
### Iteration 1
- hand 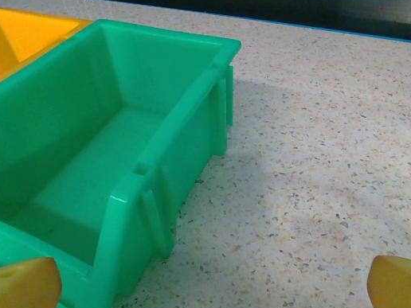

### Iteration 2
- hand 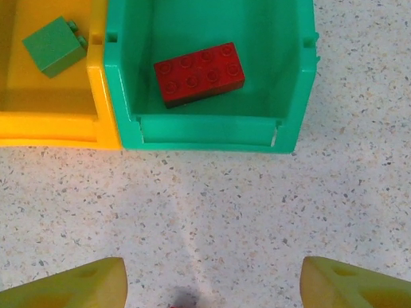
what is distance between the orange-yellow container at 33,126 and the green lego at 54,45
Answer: 2.9 inches
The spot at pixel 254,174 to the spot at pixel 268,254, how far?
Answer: 2.4 inches
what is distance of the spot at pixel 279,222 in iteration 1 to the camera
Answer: 7.9 inches
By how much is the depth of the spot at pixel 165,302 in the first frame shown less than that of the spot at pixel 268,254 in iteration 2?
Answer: 2.6 inches
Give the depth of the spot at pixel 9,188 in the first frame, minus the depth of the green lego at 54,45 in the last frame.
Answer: -1.9 inches
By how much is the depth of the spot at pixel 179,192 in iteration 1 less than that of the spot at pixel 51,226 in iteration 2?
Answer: 1.9 inches
